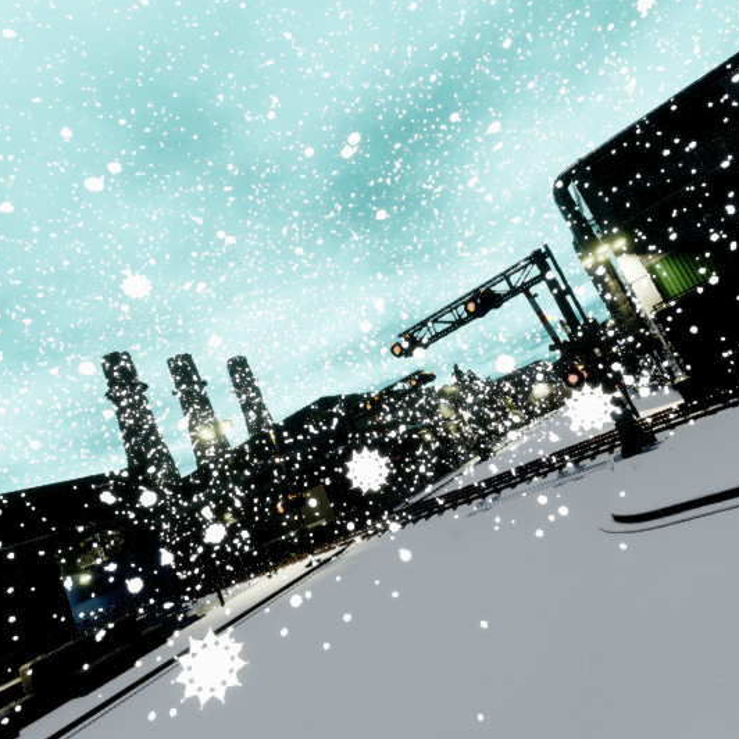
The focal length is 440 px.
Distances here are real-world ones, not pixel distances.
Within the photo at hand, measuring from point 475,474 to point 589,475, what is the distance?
2192 cm

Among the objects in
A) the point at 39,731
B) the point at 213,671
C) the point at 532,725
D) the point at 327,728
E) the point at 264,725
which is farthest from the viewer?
the point at 39,731

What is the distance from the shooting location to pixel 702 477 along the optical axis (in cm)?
1040

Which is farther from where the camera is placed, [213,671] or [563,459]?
[563,459]

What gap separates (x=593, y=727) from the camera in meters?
4.47

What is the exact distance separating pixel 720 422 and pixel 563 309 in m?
6.93

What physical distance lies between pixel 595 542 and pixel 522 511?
6.39m

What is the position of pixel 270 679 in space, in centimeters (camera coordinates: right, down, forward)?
(-231, 725, 987)

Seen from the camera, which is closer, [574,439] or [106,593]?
[106,593]

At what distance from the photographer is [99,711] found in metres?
13.1

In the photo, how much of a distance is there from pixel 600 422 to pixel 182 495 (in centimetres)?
5171

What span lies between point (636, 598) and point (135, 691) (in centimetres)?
1536

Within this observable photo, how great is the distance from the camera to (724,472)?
395 inches

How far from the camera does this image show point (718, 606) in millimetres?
5644

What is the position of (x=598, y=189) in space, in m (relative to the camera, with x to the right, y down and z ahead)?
(13.75, -10.68, 27.55)

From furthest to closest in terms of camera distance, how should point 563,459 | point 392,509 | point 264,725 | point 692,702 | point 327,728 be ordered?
point 392,509, point 563,459, point 264,725, point 327,728, point 692,702

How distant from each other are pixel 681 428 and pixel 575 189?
1872 centimetres

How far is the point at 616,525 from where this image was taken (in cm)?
1018

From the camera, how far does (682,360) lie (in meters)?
21.2

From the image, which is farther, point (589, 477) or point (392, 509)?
point (392, 509)

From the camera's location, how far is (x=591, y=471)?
1819 cm

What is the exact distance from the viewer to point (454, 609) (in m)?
9.42

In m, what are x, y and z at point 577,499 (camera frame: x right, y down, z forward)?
(6.91, 4.38, 14.54)
